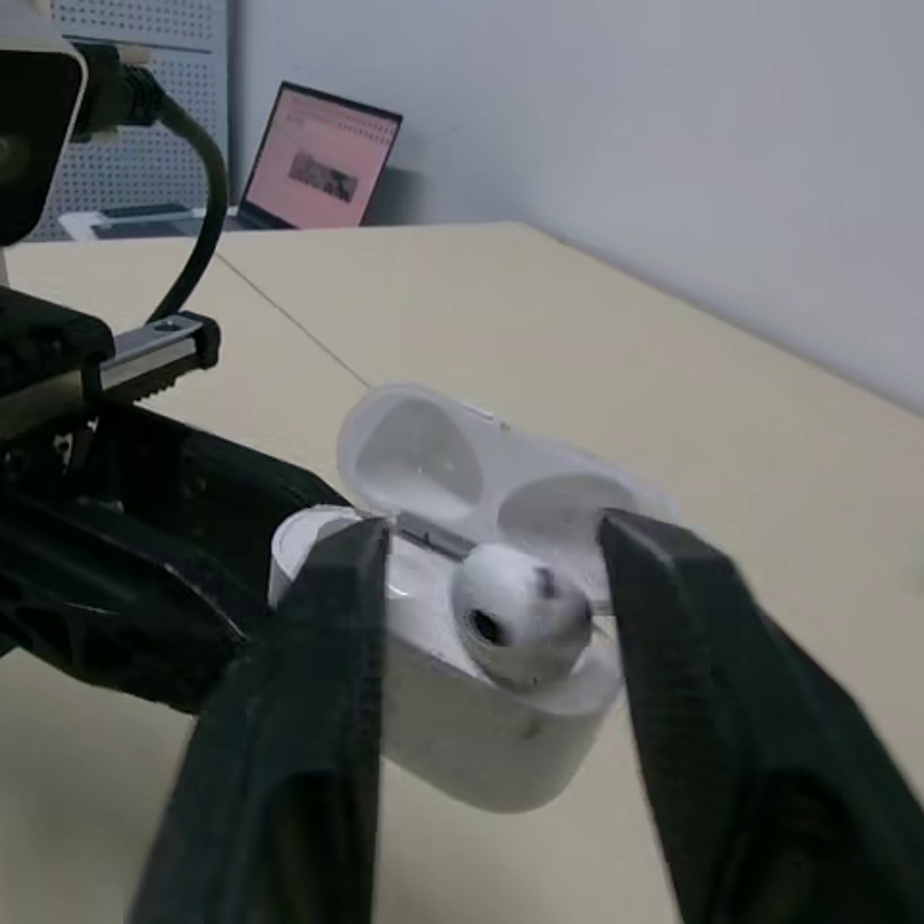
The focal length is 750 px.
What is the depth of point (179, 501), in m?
0.142
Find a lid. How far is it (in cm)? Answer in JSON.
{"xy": [420, 453], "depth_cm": 12.8}
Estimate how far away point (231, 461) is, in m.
0.133
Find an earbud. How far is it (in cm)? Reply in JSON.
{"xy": [522, 616], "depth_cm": 8.6}
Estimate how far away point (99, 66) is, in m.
0.129
